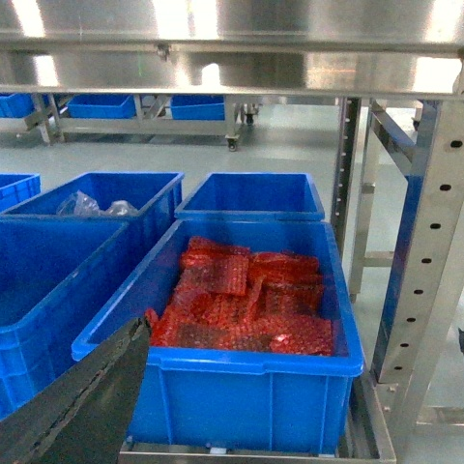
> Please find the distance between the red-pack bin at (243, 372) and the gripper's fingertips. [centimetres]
It's 36.7 centimetres.
